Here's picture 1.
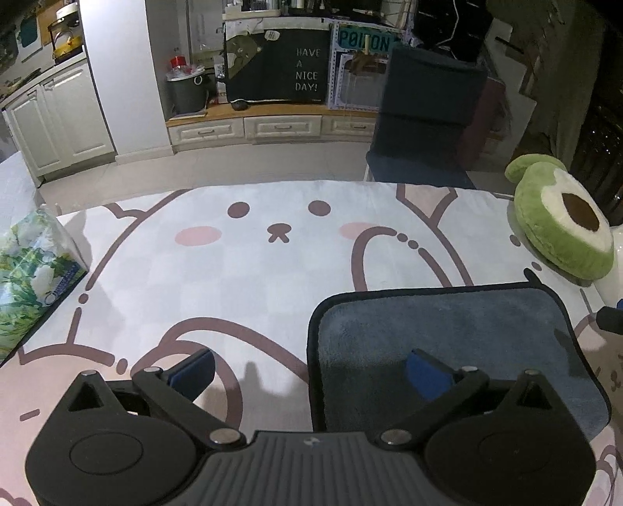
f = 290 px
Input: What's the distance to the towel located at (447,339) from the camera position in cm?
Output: 22.3cm
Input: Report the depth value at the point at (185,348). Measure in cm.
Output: 21.6cm
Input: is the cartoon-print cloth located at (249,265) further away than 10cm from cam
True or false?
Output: True
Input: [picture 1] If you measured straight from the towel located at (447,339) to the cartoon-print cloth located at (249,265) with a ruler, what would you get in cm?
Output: 18.8cm
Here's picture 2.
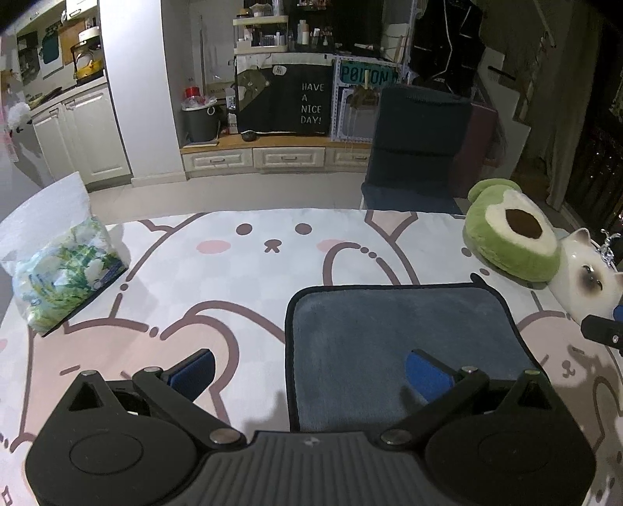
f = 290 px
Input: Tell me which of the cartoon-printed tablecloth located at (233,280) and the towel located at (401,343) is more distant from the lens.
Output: The cartoon-printed tablecloth
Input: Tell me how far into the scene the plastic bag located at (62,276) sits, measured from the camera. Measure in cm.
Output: 27.9cm
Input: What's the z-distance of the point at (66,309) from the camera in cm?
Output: 28.8cm
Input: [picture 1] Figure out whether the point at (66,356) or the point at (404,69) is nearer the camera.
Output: The point at (66,356)
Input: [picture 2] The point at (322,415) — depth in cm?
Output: 24.2cm
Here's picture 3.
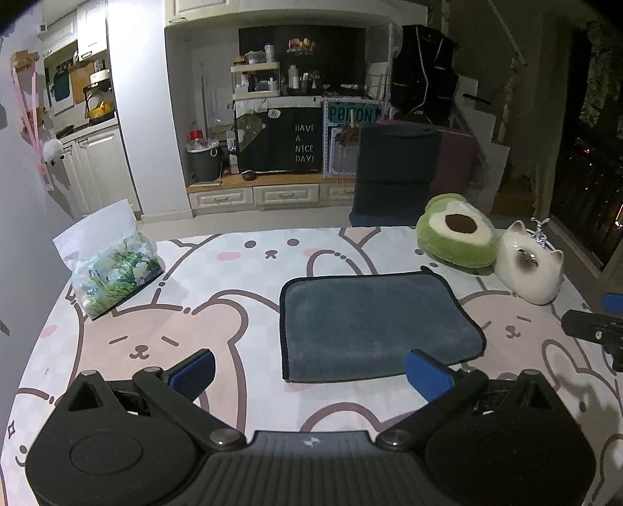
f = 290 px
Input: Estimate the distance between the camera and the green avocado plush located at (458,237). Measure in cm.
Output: 48.8cm
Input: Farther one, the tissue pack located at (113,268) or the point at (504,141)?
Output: The point at (504,141)
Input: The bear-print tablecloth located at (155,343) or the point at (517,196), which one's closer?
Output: The bear-print tablecloth located at (155,343)
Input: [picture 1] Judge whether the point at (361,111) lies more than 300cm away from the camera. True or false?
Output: False
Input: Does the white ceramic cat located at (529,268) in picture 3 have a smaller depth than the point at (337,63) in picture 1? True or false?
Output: True
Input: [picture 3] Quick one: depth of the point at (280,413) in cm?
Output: 33.3cm
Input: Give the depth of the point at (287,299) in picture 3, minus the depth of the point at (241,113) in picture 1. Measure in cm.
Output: -106.8cm
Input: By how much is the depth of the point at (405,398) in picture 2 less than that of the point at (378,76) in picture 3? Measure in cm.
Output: 138.5cm
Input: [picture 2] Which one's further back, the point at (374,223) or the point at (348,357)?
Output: The point at (374,223)
